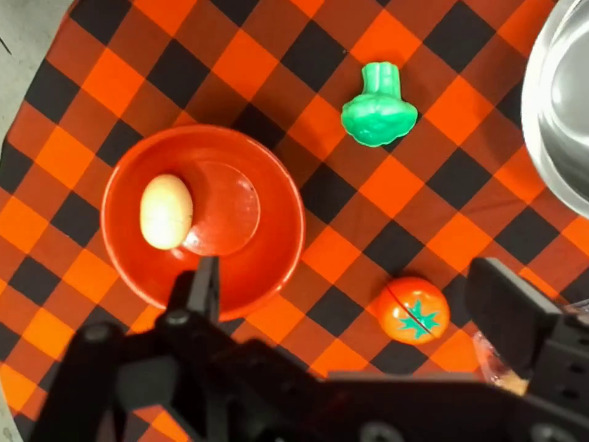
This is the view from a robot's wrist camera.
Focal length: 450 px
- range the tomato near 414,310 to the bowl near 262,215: 14.9 cm
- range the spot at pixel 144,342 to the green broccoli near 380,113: 26.2 cm
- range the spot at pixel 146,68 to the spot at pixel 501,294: 32.3 cm
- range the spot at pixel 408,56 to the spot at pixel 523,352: 28.7 cm
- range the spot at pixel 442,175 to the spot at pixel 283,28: 18.0 cm
